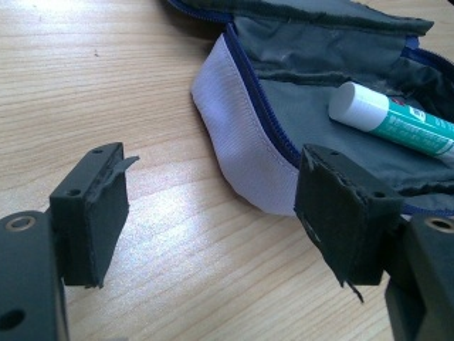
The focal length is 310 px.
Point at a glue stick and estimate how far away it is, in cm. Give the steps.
Pixel: (361, 107)
Edges: (394, 141), (408, 106)
Apparent size = √((408 - 394)² + (141 - 106)²) = 38 px
Physical size ≈ 2.3 cm
Depth = focal length × physical size / apparent size = 310 × 2.3 / 38 = 18.8 cm
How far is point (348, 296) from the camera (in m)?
0.147
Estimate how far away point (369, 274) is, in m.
0.078
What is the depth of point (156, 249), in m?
0.129
